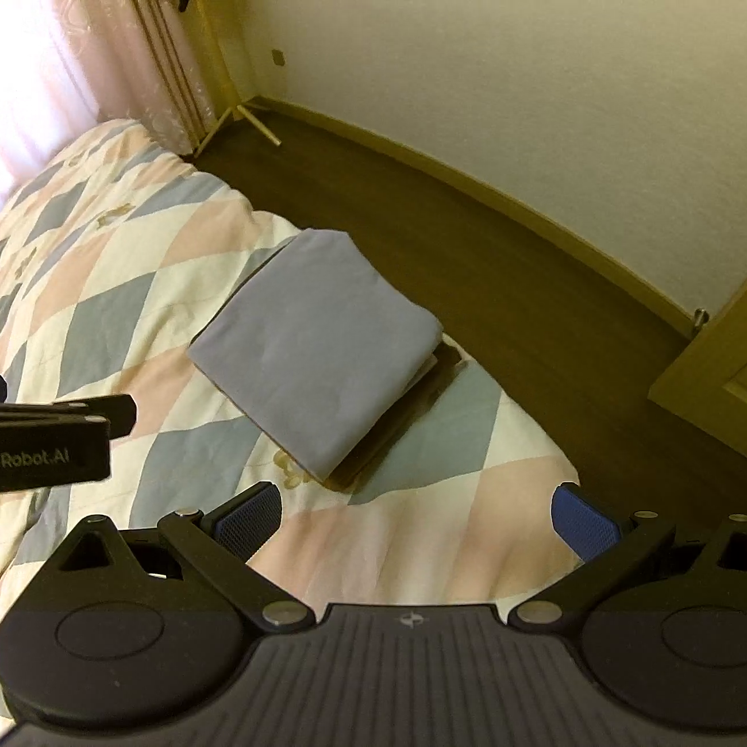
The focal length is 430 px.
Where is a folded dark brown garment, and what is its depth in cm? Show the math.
Pixel: (411, 408)
Edges: (337, 490), (456, 350)
Apparent span = sqrt((456 - 337)**2 + (490 - 350)**2) = 184 px
True span ~ 18.8 cm
Distance = focal length * true span / apparent span = 430 * 18.8 / 184 = 43.9 cm
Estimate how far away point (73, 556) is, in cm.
6.3
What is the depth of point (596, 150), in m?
0.93
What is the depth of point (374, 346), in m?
0.40
